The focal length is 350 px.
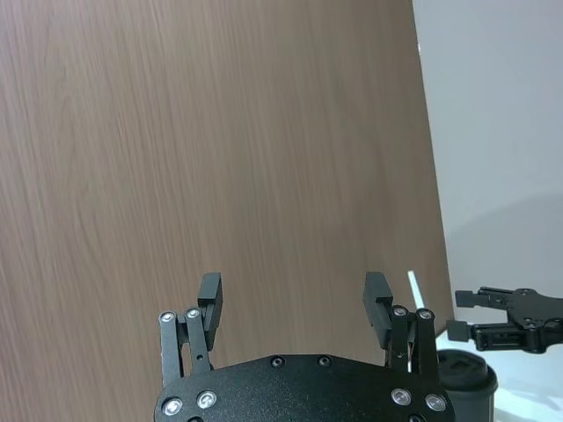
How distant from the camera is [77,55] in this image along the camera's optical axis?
0.306 metres

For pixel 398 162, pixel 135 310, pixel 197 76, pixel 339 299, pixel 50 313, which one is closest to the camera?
pixel 50 313

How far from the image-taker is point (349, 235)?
0.546 metres

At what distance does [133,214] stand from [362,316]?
0.397 meters

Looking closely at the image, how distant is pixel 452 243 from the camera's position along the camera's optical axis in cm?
72.5

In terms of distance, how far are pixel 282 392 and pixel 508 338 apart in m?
0.288

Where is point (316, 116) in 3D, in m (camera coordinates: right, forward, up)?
(0.052, 0.503, 0.140)

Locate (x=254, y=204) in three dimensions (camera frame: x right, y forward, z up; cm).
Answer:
(-3.2, 42.8, 1.0)

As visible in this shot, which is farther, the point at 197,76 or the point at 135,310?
the point at 197,76

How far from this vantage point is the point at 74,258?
302 millimetres

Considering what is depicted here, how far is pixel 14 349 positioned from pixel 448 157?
2.380 feet

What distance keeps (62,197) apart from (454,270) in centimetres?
72.5

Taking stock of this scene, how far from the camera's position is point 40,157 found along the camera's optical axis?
0.288m

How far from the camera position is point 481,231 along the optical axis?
0.680 metres

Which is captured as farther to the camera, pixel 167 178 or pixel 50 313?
pixel 167 178

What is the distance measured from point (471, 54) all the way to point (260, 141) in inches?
18.10

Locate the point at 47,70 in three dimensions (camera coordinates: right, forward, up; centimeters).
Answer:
(-19.9, 29.2, 12.1)

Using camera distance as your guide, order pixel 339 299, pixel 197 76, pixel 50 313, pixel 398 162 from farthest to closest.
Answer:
1. pixel 398 162
2. pixel 339 299
3. pixel 197 76
4. pixel 50 313

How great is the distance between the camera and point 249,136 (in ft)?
1.395

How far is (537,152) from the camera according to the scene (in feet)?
1.937

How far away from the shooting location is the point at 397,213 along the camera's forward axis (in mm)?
634

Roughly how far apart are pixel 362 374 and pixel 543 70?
660 millimetres

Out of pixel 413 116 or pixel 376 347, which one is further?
pixel 413 116
